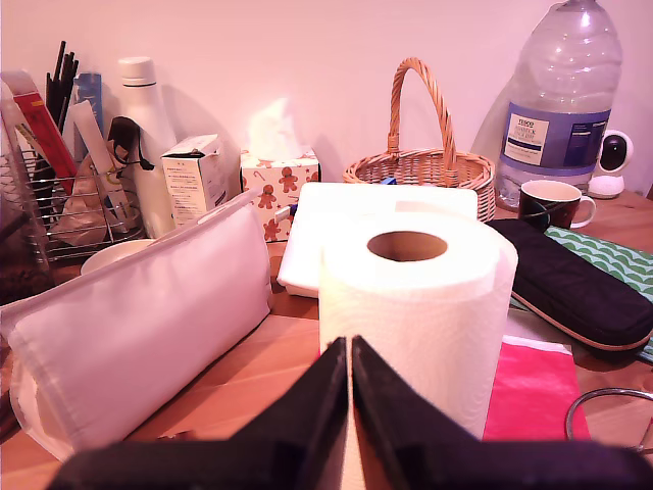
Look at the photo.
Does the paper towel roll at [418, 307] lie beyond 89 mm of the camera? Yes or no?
Yes

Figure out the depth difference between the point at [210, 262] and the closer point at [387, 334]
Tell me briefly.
That's about 212 mm.

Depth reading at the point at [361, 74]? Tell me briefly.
The point at [361, 74] sits about 721 mm away.

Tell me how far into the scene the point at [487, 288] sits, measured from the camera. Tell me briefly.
It's 220 mm away.

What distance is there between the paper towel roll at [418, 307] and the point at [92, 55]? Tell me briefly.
Roughly 624 mm.

